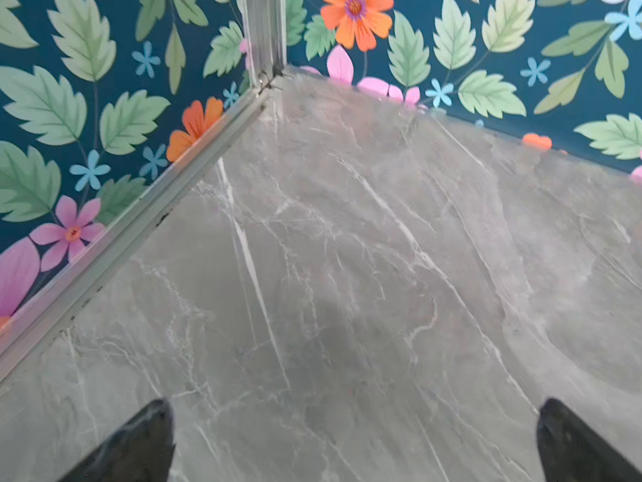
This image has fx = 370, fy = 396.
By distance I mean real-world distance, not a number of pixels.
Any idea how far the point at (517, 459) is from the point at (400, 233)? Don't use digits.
six inches
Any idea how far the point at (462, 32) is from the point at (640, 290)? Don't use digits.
eleven inches
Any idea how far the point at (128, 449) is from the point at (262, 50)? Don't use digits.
seventeen inches
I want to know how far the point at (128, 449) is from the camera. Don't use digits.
three inches
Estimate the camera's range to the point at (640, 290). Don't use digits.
eleven inches
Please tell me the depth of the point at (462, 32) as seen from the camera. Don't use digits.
fourteen inches
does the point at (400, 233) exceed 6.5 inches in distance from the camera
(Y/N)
Y
